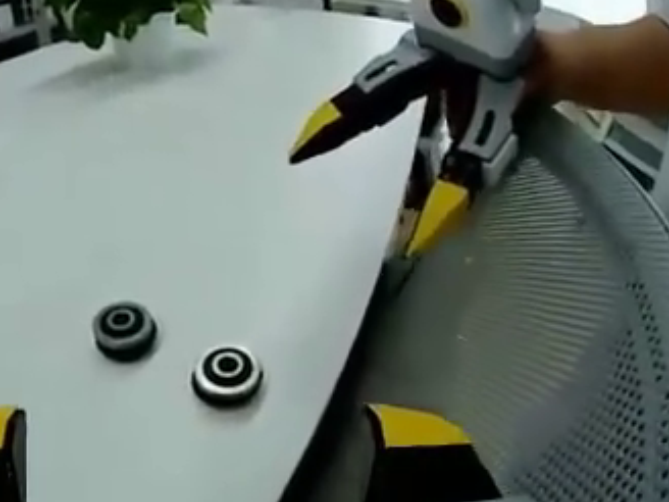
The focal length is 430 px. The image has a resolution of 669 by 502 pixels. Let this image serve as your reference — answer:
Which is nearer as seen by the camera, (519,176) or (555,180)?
(555,180)

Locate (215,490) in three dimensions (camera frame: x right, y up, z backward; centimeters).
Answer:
(-5.7, -13.6, -21.0)

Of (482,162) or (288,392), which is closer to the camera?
(482,162)

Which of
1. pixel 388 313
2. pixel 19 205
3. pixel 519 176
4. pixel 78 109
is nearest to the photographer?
pixel 519 176

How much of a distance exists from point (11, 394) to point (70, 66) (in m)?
0.956

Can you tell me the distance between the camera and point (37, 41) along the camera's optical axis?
1906 mm

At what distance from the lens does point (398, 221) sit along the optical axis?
0.451 meters

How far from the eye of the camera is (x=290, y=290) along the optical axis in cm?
34.4

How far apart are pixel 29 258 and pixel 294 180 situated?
293mm

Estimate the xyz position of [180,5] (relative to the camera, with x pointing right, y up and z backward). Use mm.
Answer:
(-283, 495, -725)

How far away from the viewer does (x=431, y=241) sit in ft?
0.766

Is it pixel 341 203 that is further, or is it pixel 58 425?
pixel 341 203

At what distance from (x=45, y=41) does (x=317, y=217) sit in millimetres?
2490

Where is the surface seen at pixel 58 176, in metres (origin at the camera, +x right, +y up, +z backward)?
(-0.329, 0.089, -0.439)

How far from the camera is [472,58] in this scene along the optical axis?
9.44 inches

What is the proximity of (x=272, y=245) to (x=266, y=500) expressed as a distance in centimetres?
22.7

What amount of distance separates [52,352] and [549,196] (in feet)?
1.141

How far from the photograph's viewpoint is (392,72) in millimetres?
271

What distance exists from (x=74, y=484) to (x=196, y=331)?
14.0 centimetres

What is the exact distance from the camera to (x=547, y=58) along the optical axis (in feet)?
0.863

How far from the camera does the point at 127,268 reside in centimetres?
33.6

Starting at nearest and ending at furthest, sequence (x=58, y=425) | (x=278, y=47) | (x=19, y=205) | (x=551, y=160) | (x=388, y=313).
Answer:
(x=58, y=425) < (x=551, y=160) < (x=388, y=313) < (x=19, y=205) < (x=278, y=47)

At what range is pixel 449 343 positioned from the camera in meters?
0.265
